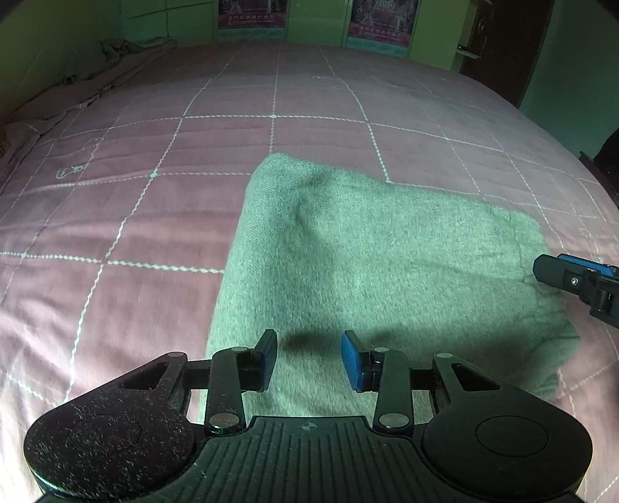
The z-distance from the camera to the pink quilted bedspread at (155, 217) is 281 mm.
The grey-green pants at (368, 255) lie at a distance from pixel (93, 170) of about 419 mm.
The image puts the grey-green pants at (368, 255) at a depth of 226 mm.
The camera sees pixel (398, 142) at a depth of 420 mm.
Ranking pixel (93, 170) and pixel (523, 102) by depth, the farther comes out as pixel (523, 102).
Pixel (234, 91) sits 495 mm from the camera.
